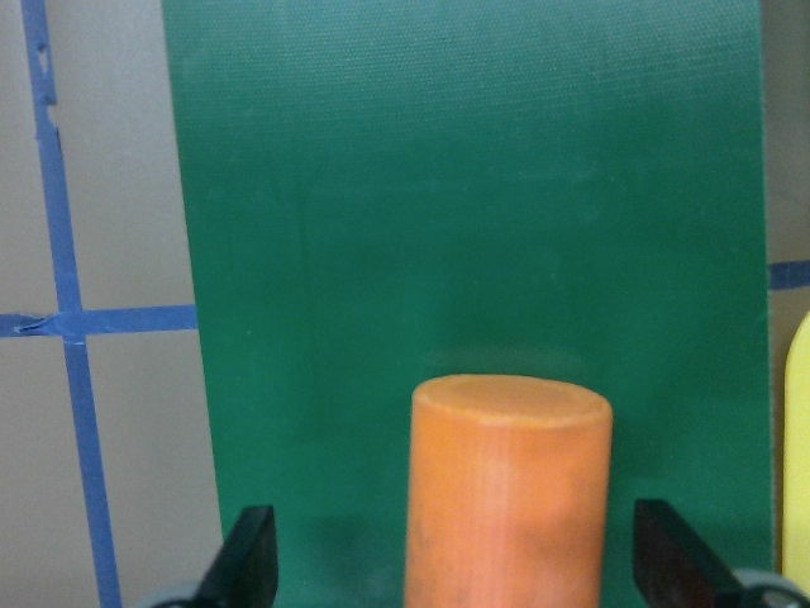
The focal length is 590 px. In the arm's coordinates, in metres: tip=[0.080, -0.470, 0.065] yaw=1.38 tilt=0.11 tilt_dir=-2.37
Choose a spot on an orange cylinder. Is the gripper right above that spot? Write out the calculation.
Orange cylinder: pixel (510, 450)
Where the gripper would land: (450, 516)
Offset right in the picture ≈ 0.014 m
Offset up in the picture ≈ 0.027 m
Picture right, in the arm's axes = (cos(yaw), sin(yaw)) = (cos(1.38), sin(1.38)) = (0.190, 0.982)
Picture up, in the arm's axes = (-sin(yaw), cos(yaw)) = (-0.982, 0.190)
Move = offset right * picture right + offset up * picture up = 0.014 * (0.190, 0.982) + 0.027 * (-0.982, 0.190) = (-0.024, 0.019) m
Target = tip + move = (0.080, -0.470) + (-0.024, 0.019) = (0.056, -0.451) m
Length of the move = sqrt((-0.024)^2 + 0.019^2) = 0.031 m
Lined up (within 0.02 m)? 0.031 >= 0.02, so no
